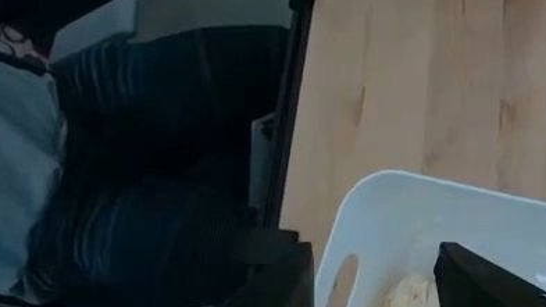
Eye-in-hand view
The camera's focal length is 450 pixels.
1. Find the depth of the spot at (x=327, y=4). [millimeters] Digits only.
366
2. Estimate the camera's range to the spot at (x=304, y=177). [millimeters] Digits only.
324
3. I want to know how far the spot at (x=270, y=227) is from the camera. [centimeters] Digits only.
32.5
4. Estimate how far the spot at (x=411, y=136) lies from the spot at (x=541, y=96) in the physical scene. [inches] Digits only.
3.1
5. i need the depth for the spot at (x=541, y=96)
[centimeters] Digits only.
23.8
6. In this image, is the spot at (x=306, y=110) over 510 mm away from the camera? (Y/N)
N.
